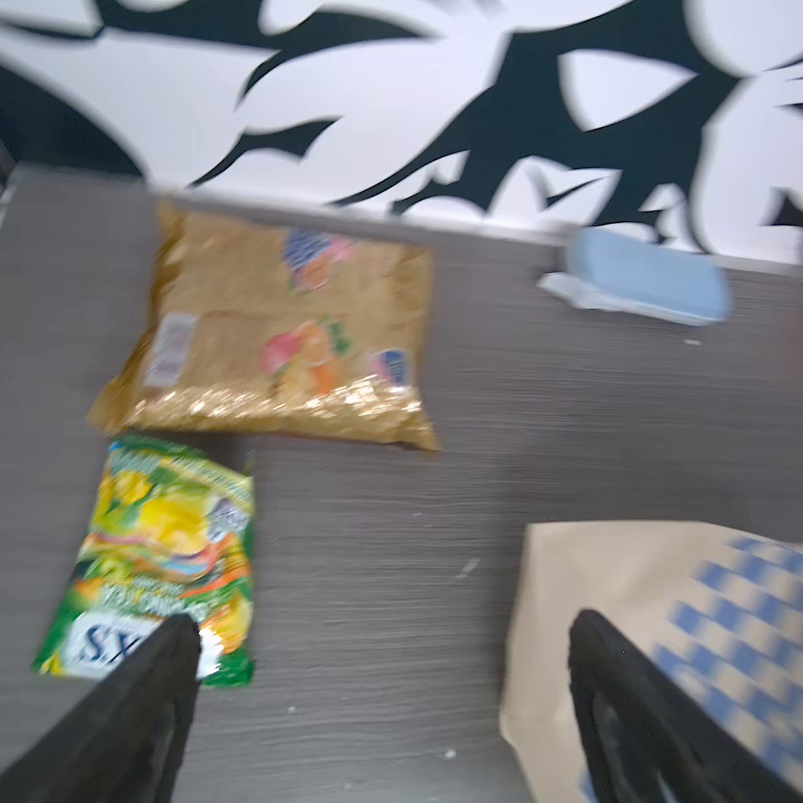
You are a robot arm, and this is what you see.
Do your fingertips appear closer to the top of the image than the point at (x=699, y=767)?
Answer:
Yes
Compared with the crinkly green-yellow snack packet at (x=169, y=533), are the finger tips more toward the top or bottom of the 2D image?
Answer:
Bottom
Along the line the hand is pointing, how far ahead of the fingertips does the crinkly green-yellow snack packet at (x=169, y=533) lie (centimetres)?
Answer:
16.5 cm
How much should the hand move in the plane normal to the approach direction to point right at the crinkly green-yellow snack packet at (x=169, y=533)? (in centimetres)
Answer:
Left: 13.8 cm; down: 12.9 cm
